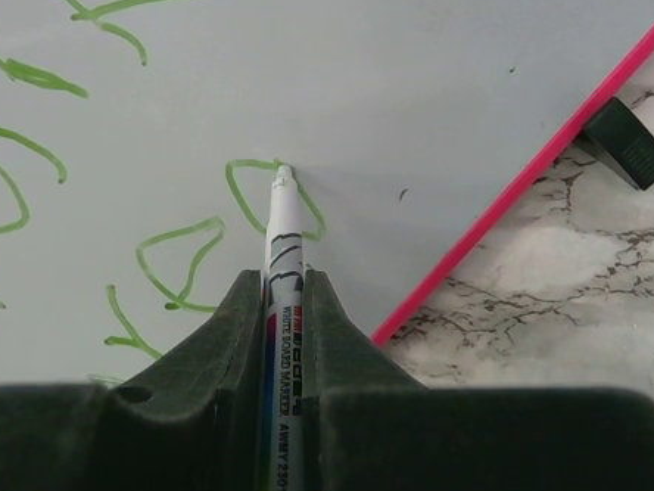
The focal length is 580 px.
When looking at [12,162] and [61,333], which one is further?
[61,333]

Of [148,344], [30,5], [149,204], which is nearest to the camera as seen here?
[30,5]

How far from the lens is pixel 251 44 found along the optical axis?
0.16 meters

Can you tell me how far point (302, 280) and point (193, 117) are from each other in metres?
0.07

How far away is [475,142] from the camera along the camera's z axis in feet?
0.62

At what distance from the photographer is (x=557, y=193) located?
215 mm

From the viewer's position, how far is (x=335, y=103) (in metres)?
0.17

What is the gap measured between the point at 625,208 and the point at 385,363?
15.0cm

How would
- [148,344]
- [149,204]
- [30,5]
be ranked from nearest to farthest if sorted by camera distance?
1. [30,5]
2. [149,204]
3. [148,344]

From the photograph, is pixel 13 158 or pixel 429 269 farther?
pixel 429 269

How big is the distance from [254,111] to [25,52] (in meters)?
0.07

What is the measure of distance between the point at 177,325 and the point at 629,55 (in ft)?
0.57

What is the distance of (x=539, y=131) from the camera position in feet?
0.62

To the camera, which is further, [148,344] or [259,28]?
[148,344]

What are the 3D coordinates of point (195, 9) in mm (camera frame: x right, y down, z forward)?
(-37, -65, 155)

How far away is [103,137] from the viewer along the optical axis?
0.17 metres

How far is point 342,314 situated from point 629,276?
13.4 centimetres

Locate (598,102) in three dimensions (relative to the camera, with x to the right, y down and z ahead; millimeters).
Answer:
(89, -47, 187)

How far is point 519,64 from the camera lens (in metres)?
0.18

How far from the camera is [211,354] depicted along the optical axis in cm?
9.3

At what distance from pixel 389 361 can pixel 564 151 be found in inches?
6.03

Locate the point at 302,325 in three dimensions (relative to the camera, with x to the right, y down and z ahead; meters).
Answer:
(-0.005, 0.016, 0.117)

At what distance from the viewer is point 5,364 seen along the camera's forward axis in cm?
19.7
